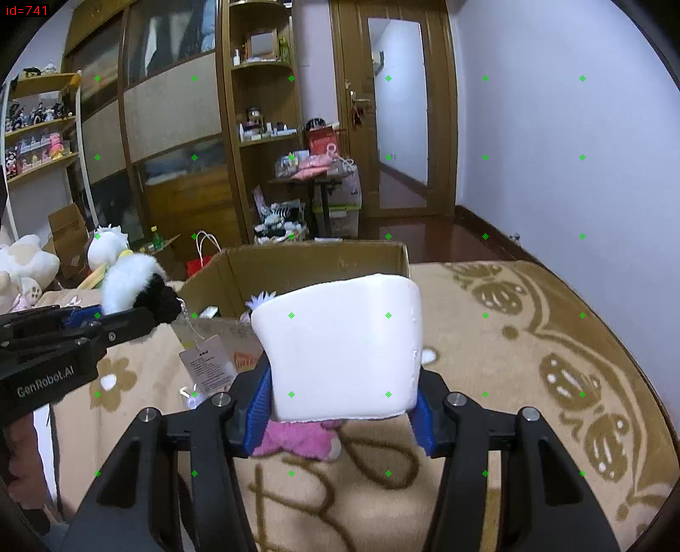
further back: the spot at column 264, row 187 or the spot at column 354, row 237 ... The spot at column 354, row 237
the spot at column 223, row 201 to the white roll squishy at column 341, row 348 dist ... 1.48 m
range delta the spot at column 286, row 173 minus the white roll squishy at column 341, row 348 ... 1.14 m
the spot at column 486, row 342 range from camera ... 0.28 m
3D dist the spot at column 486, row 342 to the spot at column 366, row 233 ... 1.57 m
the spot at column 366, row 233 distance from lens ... 1.79 m
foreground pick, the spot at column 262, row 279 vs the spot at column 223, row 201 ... The spot at column 262, row 279
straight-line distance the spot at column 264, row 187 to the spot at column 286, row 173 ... 0.29 m
